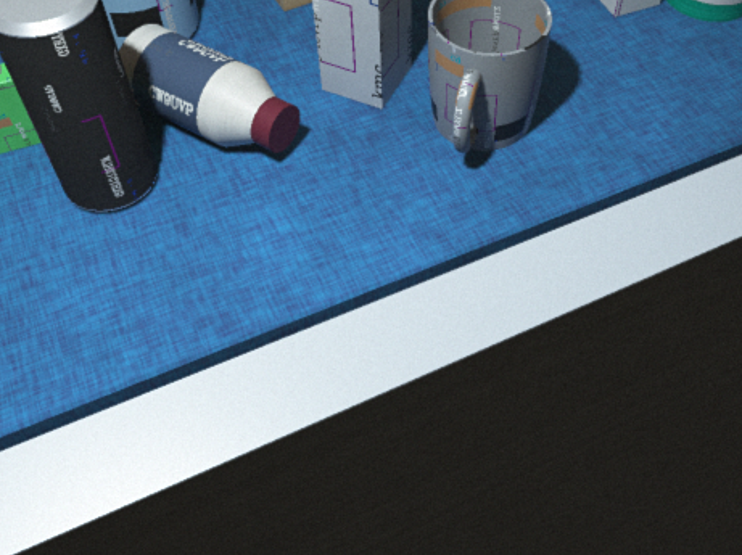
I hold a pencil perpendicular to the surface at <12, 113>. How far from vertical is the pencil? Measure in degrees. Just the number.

90

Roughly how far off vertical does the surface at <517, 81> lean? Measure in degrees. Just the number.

1

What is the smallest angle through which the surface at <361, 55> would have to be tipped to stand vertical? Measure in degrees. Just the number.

0

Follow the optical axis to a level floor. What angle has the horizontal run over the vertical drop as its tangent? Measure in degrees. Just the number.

35

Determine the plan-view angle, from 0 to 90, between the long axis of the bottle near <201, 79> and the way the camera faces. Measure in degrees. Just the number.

53

